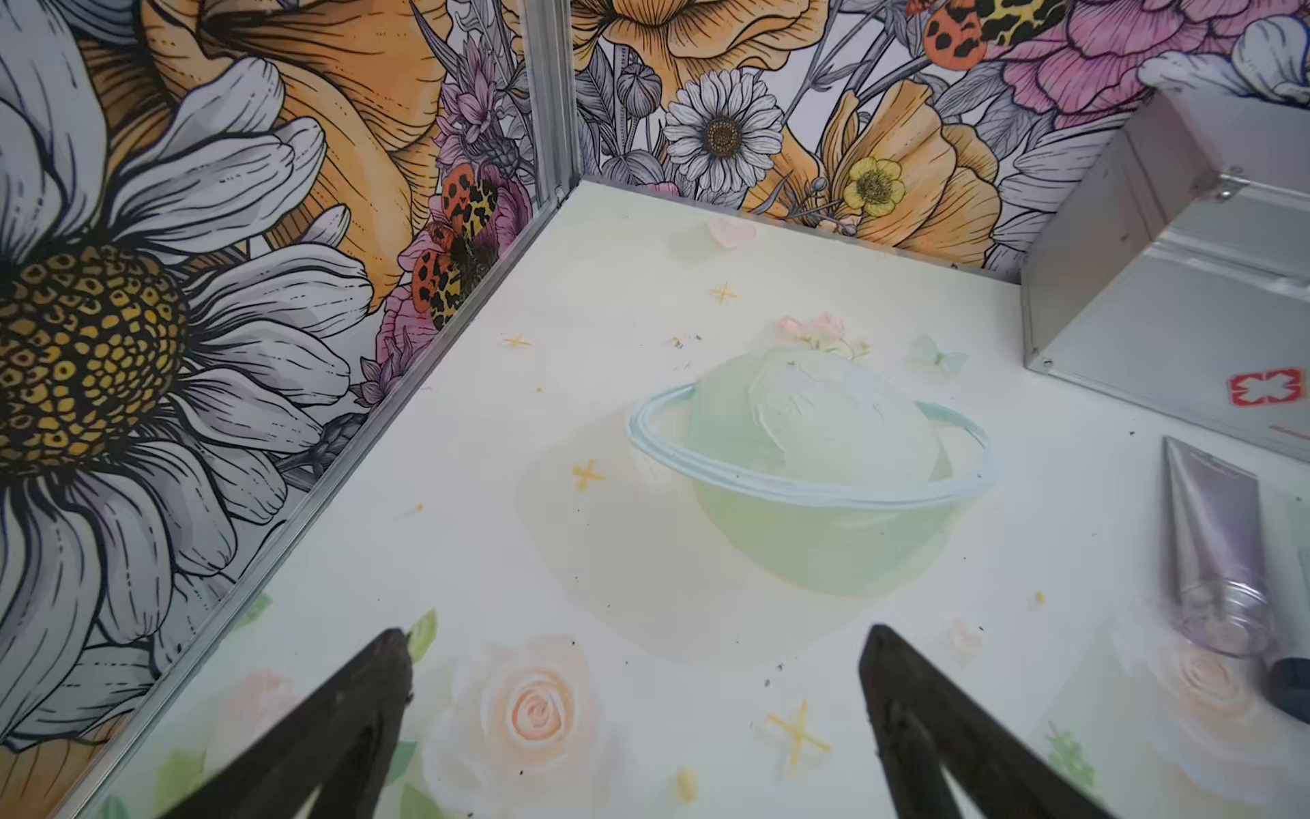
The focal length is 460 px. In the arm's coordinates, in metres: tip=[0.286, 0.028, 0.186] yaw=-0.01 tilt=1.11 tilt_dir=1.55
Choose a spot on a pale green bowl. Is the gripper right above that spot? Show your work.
Pale green bowl: at (814, 496)
Going straight down, the gripper lands at: (639, 723)
Error right in the image ≈ 0.120 m
Error up in the image ≈ 0.122 m
Image right, in the arm's axes = (cos(yaw), sin(yaw)) = (cos(-0.01), sin(-0.01)) = (1.000, -0.010)
Image up, in the arm's axes = (-sin(yaw), cos(yaw)) = (0.010, 1.000)
Move = error right × image right + error up × image up = 0.120 × (1.000, -0.010) + 0.122 × (0.010, 1.000) = (0.121, 0.121) m
Target = tip + move = (0.286, 0.028) + (0.121, 0.121) = (0.407, 0.149) m
Distance to move = √(0.121² + 0.121²) = 0.171 m
Lined up (within 0.02 m)? 0.171 ≥ 0.02, so no
